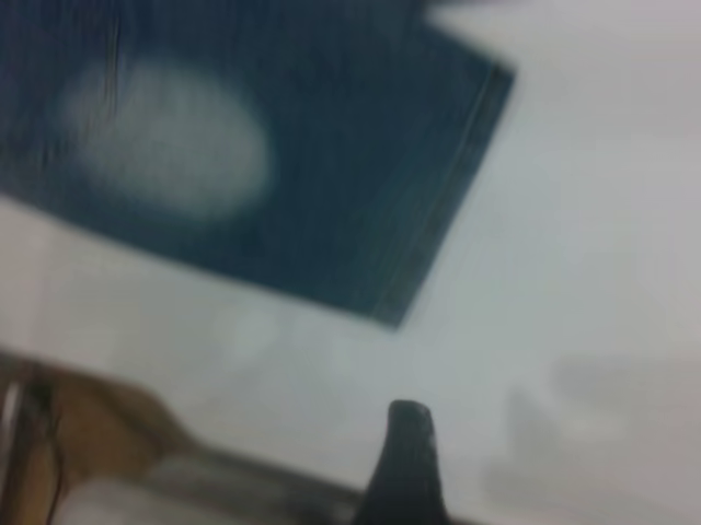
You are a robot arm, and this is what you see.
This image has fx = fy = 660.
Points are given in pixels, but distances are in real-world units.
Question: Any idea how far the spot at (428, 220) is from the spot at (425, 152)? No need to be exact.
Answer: Approximately 0.04 m

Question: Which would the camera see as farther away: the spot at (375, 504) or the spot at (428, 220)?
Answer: The spot at (428, 220)

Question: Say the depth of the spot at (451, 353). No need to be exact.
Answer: Approximately 0.40 m

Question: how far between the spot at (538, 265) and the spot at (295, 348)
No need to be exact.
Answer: Approximately 0.16 m

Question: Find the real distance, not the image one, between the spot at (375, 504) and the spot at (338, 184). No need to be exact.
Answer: Approximately 0.35 m

